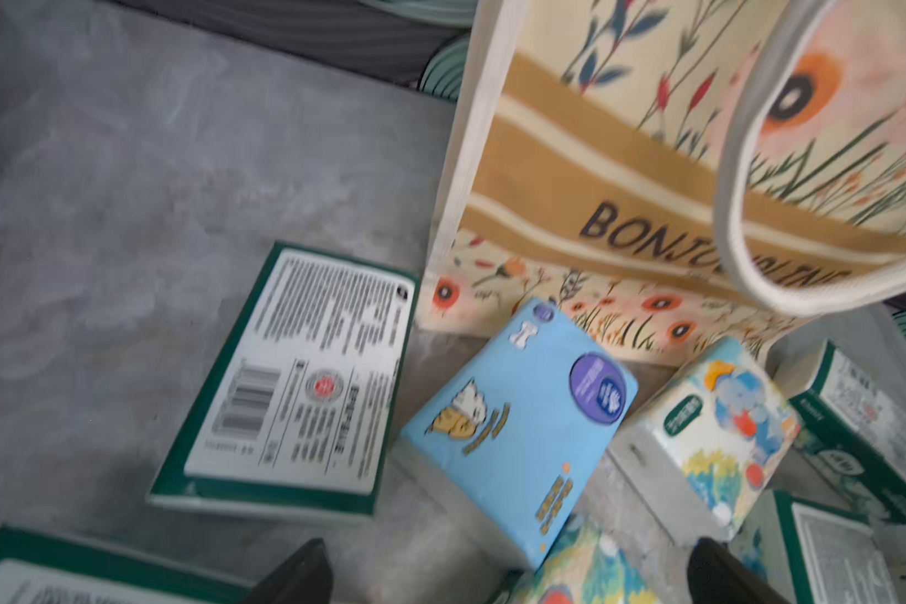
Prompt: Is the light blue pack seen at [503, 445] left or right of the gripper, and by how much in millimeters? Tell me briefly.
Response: 3 mm to the left, approximately.

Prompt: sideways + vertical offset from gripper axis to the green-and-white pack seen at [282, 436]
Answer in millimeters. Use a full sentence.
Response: Move the gripper 106 mm to the left and 28 mm down.

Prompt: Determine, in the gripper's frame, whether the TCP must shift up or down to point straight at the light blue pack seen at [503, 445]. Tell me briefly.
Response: It's down in the gripper's frame.

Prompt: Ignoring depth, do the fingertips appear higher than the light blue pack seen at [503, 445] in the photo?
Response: No.

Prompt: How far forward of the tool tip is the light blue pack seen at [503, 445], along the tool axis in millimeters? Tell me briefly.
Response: Approximately 99 mm.

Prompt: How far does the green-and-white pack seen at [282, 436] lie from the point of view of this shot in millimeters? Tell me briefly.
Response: I'd say 173 mm.

